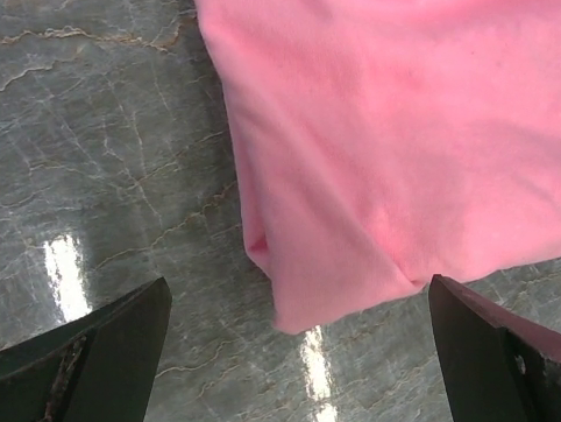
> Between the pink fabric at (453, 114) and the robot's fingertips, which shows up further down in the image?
The robot's fingertips
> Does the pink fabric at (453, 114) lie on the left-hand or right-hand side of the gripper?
Right
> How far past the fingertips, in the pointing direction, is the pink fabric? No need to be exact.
About 8 centimetres
